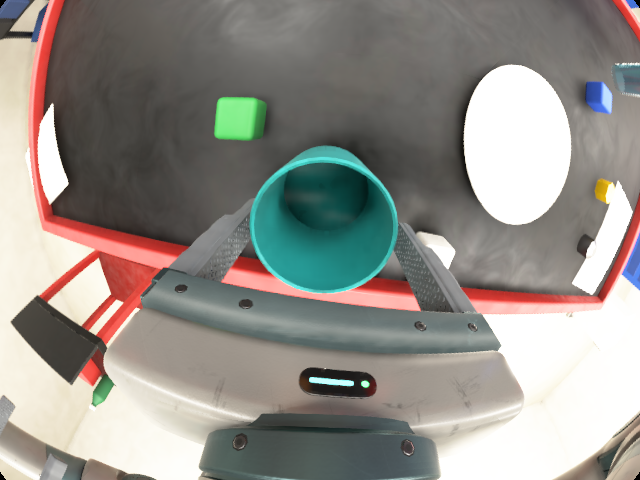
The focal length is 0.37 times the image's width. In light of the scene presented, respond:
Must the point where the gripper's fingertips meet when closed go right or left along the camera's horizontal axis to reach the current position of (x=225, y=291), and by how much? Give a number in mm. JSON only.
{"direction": "left", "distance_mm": 40}

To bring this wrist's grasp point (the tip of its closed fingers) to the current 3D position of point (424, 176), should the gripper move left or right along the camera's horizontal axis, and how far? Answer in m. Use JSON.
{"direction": "right", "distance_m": 0.094}

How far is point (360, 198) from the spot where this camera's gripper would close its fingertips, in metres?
0.04

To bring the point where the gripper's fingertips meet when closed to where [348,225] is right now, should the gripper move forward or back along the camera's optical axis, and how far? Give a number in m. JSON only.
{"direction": "forward", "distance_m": 0.025}

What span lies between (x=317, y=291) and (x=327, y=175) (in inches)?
4.40

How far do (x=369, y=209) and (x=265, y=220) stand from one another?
9.4cm

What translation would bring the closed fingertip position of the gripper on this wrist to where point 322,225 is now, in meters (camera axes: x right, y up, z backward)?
(-0.005, -0.001, -0.028)

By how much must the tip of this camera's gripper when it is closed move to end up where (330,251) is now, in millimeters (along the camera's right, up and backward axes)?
(1, -25, 9)

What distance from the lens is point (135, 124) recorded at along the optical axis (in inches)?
7.54

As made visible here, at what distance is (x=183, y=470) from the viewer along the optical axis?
5.336ft

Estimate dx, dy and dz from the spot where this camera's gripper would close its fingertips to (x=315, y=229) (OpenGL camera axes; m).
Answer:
(-0.012, -0.005, -0.030)

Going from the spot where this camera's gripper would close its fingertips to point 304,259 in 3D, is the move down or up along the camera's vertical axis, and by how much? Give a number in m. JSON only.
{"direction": "down", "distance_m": 0.030}

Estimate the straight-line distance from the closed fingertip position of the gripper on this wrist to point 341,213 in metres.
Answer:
0.03

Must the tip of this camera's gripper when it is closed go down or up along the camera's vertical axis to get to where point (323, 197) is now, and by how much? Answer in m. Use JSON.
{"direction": "up", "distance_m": 0.025}

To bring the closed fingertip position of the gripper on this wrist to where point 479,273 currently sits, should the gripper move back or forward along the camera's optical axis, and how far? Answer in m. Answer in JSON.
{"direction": "forward", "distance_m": 0.051}

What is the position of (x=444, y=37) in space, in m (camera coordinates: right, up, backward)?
(0.119, 0.194, -0.147)

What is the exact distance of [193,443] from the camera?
2.04m

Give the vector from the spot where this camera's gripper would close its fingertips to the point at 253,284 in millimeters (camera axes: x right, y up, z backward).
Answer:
(-77, -61, -31)

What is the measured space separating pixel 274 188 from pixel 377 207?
3.10 inches

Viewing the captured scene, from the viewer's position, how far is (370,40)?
0.16 m
